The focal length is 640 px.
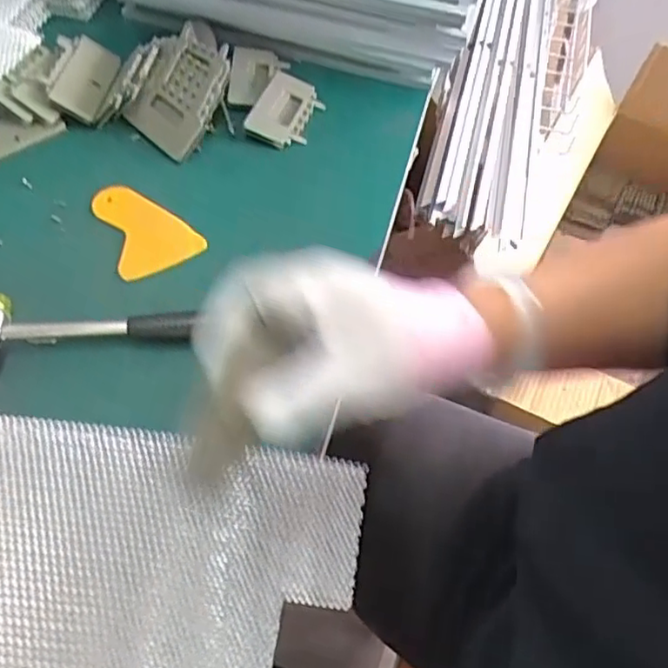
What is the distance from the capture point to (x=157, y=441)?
1.393 feet

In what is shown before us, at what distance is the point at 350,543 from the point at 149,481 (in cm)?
13.4

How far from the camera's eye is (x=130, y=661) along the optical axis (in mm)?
362

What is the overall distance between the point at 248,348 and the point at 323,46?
17.42 inches

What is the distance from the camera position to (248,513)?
41.0cm

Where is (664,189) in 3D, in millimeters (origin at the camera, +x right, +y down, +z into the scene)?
(646, -283, 1260)

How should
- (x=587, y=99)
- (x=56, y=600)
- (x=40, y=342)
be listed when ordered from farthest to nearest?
(x=587, y=99), (x=40, y=342), (x=56, y=600)

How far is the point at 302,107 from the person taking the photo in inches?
24.43

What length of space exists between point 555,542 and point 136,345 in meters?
0.307

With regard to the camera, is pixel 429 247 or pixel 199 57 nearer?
pixel 199 57

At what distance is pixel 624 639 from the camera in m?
0.240

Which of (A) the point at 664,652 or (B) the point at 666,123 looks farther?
(B) the point at 666,123

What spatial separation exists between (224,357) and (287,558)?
0.165 meters

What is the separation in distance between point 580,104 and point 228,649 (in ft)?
3.272

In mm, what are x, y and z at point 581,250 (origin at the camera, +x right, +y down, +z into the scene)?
(488, -165, 1270)

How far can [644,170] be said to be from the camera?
48.26 inches

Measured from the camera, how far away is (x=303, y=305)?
32.4 cm

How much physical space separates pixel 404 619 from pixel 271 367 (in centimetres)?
35.7

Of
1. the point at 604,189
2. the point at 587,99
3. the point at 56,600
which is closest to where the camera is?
the point at 56,600

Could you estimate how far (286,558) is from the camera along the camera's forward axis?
39.8 centimetres

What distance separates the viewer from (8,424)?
42.5cm

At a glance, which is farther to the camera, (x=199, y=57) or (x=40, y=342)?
(x=199, y=57)

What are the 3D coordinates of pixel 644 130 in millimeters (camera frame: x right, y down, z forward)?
(560, -368, 1161)
